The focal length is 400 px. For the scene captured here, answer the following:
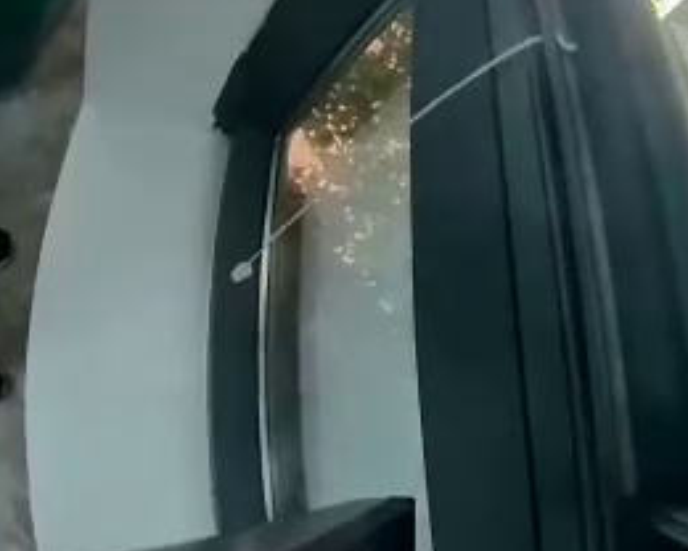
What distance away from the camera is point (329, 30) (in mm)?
558

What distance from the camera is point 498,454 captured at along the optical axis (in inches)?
4.21

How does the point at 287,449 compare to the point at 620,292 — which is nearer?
the point at 620,292

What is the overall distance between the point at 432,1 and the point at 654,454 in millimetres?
200

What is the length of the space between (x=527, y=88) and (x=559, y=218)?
0.045m

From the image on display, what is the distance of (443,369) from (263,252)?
0.595 meters

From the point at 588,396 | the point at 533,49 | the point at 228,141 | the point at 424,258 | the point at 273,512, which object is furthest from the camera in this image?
the point at 228,141

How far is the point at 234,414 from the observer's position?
0.630 m

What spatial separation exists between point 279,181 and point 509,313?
26.03 inches

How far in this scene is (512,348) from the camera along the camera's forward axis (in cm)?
10.6

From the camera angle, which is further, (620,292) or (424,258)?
(424,258)

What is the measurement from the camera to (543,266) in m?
0.097

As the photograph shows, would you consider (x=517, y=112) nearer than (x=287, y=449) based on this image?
Yes

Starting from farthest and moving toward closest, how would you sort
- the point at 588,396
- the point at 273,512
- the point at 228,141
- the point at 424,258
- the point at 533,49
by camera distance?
the point at 228,141 > the point at 273,512 > the point at 424,258 > the point at 533,49 > the point at 588,396

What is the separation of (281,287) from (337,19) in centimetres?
40.2

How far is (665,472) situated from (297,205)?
2.129ft

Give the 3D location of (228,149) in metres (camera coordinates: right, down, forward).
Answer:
(-0.212, -0.221, 0.758)

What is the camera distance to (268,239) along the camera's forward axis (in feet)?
2.309

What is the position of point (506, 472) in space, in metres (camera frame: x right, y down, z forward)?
(0.044, 0.059, 0.103)

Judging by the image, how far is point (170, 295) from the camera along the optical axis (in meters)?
0.689

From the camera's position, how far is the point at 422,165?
15.6 centimetres

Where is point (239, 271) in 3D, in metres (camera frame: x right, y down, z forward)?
(-0.167, -0.007, 0.688)

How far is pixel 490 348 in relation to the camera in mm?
114
